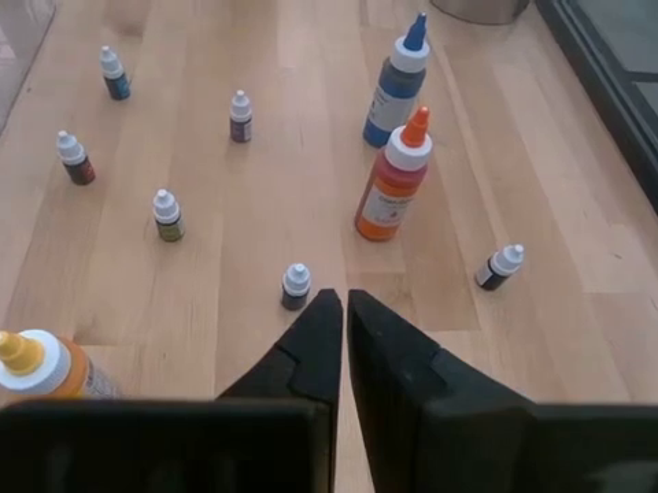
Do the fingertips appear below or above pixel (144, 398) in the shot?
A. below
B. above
B
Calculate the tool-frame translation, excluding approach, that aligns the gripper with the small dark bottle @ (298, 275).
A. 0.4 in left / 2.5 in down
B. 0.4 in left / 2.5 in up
A
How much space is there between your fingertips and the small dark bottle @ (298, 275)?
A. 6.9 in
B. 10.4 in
A
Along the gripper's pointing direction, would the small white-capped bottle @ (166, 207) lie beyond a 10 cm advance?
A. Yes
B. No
A
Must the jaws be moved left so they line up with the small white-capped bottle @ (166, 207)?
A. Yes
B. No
A
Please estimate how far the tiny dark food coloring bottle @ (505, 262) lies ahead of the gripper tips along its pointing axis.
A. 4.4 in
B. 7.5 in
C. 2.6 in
B
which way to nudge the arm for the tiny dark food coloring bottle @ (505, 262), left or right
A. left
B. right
B
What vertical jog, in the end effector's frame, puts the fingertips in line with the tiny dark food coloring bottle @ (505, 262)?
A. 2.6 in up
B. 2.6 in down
B
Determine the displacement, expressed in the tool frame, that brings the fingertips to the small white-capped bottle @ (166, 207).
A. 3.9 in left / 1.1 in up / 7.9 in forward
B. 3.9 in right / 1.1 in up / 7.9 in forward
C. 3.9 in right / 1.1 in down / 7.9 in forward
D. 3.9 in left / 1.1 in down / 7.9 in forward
D
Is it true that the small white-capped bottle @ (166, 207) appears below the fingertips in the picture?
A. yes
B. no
B
